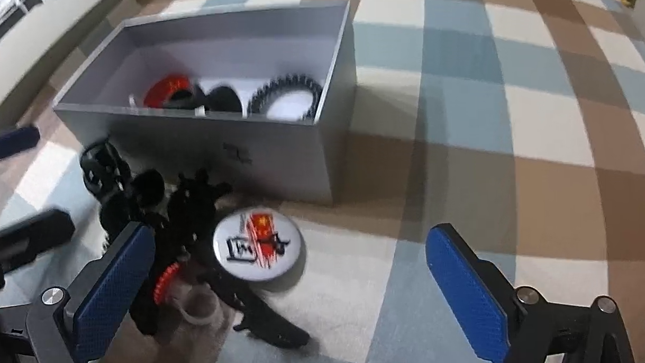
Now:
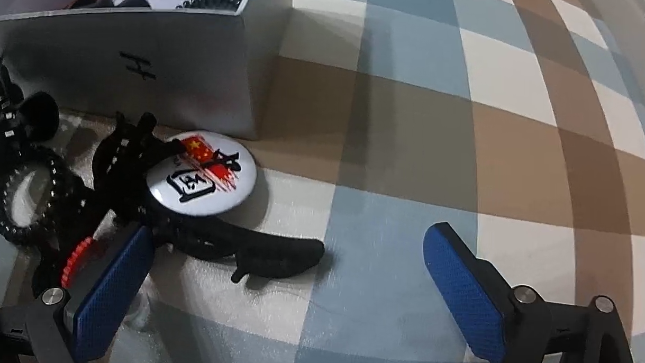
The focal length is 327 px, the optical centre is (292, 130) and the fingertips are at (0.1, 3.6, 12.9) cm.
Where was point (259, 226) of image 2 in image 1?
[336, 274]
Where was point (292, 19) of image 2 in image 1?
[358, 95]
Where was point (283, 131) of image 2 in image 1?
[355, 197]
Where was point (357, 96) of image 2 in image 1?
[415, 162]
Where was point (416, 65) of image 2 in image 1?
[466, 128]
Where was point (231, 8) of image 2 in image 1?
[308, 103]
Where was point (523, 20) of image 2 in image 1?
[564, 64]
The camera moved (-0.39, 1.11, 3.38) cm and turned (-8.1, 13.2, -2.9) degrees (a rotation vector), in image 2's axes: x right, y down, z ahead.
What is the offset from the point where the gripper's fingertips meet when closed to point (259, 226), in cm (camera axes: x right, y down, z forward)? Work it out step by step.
Match in image 1: (336, 274)
Lens distortion: small
Corrected for the turn = (336, 274) rotated by (8.1, -13.2, 2.9) degrees = (254, 221)
Shift in x = 254 - 259 = -5 px, too small to triangulate
Estimated depth ≈ 11.8 cm
Right of the camera = (x - centre x) · depth / focal length = (259 - 292) · 11.8 / 327 = -1.2 cm
Down from the camera = (y - centre y) · depth / focal length = (226 - 130) · 11.8 / 327 = 3.5 cm
From the fingertips = (right, down, depth) - fingertips = (-1.2, 3.5, 11.8) - (0.1, 3.6, 12.9) = (-1.3, -0.1, -1.1) cm
Would the fingertips close on that exact spot? yes
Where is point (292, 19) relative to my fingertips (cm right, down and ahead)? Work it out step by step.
Match in image 1: (358, 95)
Lens distortion: too large to triangulate
Estimated depth ≈ 18.3 cm
Right of the camera ≈ 0.0 cm
Down from the camera ≈ -6.5 cm
From the fingertips = (right, down, depth) - fingertips = (0.0, -6.5, 18.3) - (0.1, 3.6, 12.9) = (-0.1, -10.1, 5.4) cm
Would the fingertips close on that exact spot? no
